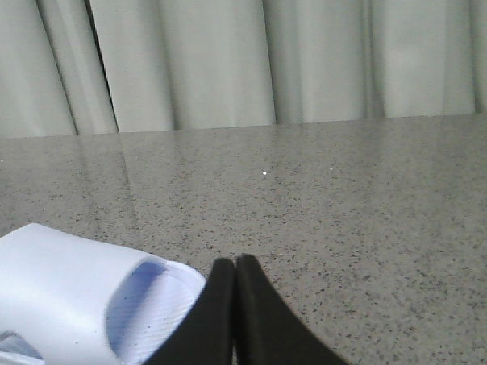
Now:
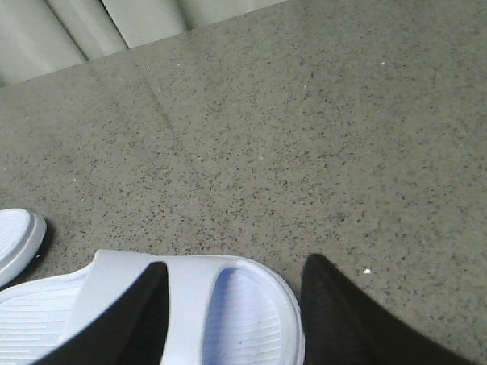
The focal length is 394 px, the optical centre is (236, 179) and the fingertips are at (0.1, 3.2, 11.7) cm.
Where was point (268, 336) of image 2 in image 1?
[179, 320]
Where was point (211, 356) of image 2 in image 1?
[115, 336]
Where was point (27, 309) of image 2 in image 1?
out of view
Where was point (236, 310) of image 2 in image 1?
[153, 304]
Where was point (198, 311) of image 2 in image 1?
[109, 288]
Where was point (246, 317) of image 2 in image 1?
[162, 308]
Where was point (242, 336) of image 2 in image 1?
[153, 322]
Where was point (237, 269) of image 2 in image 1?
[165, 270]
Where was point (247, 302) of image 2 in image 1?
[167, 297]
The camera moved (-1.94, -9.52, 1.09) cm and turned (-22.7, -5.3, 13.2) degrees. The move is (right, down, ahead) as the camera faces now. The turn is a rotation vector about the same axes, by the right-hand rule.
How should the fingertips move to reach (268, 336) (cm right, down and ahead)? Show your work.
Same point in image 1: (179, 320)
Lens distortion: small
Corrected for the turn = (179, 320) rotated by (22.7, 5.3, -13.2) degrees = (232, 164)
Shift in y = 164 - 336 = -172 px
Pixels from centre = 164 - 179 = -15 px
Depth = (focal length · move down - pixels from centre · move ahead) / shift = (394 · (-9.52) - (-15) · 1.09) / (-172) = (-3750.88 - (-16.35)) / (-172) = -3734.53 / (-172) = 21.7 cm
Right of the camera = (x - centre x) · depth / focal length = (268 - 236) · 21.7 / 394 = 1.8 cm
Down from the camera = (y - centre y) · depth / focal length = (336 - 179) · 21.7 / 394 = 8.6 cm
Offset = (right, down, depth) - fingertips = (1.8, 8.6, 21.7) - (0.1, 3.2, 11.7) = (1.7, 5.4, 10.0) cm
Would closing now pinch that exact spot? no
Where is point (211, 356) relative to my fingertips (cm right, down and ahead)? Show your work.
Same point in image 1: (115, 336)
Lens distortion: small
Corrected for the turn = (115, 336) rotated by (22.7, 5.3, -13.2) degrees = (180, 189)
Shift in y = 189 - 356 = -167 px
Pixels from centre = 189 - 179 = 10 px
Depth = (focal length · move down - pixels from centre · move ahead) / shift = (394 · (-9.52) - 10 · 1.09) / (-167) = (-3750.88 - 10.9) / (-167) = -3761.78 / (-167) = 22.5 cm
Right of the camera = (x - centre x) · depth / focal length = (211 - 236) · 22.5 / 394 = -1.4 cm
Down from the camera = (y - centre y) · depth / focal length = (356 - 179) · 22.5 / 394 = 10.1 cm
Offset = (right, down, depth) - fingertips = (-1.4, 10.1, 22.5) - (0.1, 3.2, 11.7) = (-1.5, 6.9, 10.8) cm
Would closing now pinch that exact spot? no
